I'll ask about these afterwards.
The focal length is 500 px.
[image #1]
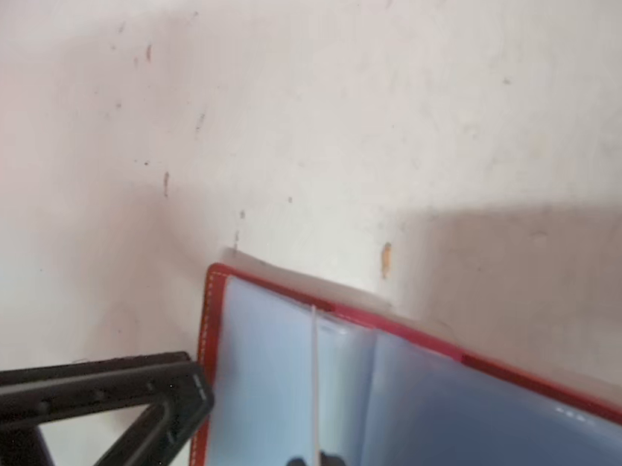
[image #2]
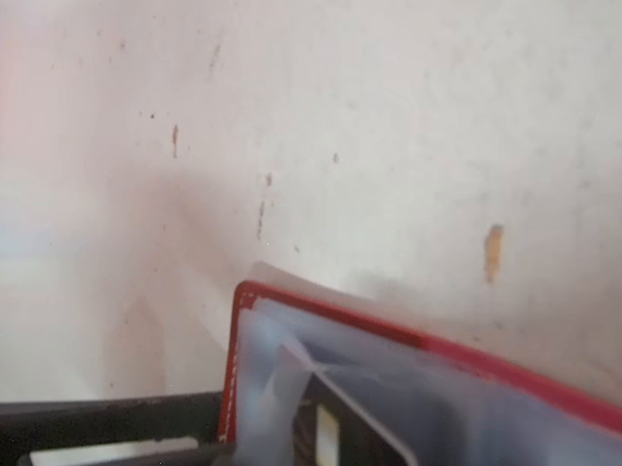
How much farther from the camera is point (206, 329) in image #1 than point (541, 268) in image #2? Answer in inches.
4in

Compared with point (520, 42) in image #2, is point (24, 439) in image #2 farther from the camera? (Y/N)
Y

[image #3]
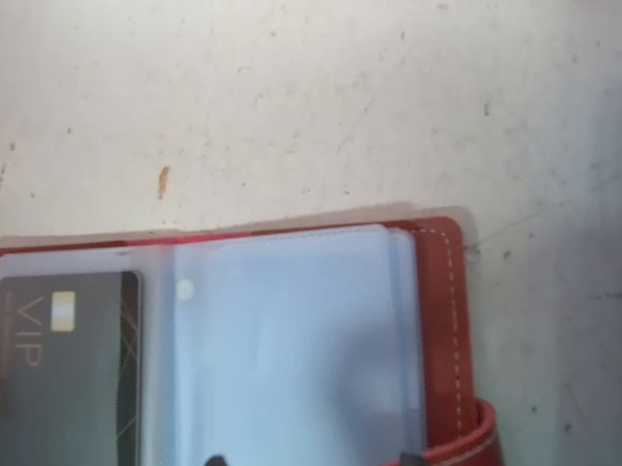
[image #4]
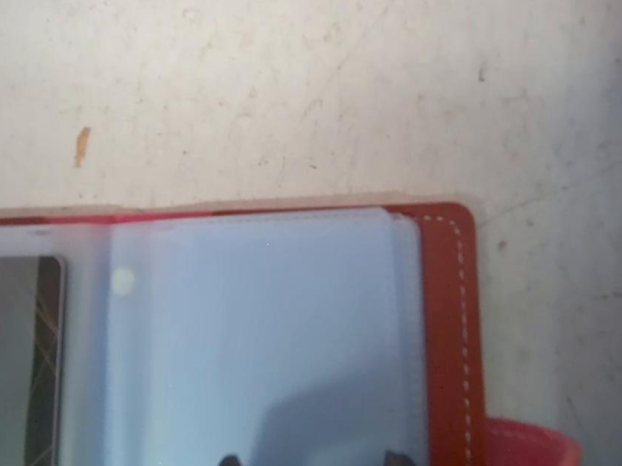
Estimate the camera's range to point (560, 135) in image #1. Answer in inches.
4in

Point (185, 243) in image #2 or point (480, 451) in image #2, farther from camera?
point (185, 243) in image #2

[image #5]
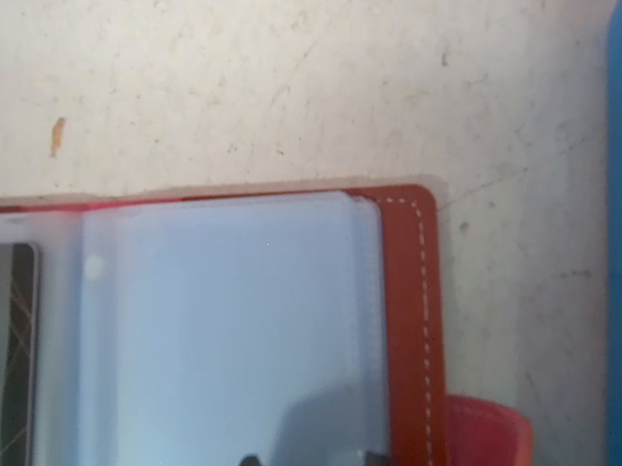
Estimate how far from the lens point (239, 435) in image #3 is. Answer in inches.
5in

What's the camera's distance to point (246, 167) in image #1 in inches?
7in

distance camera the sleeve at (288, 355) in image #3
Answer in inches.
5in

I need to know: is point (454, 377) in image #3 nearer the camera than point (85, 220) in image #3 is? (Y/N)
Y

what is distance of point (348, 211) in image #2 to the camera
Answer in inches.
5in

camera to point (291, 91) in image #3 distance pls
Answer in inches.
6in

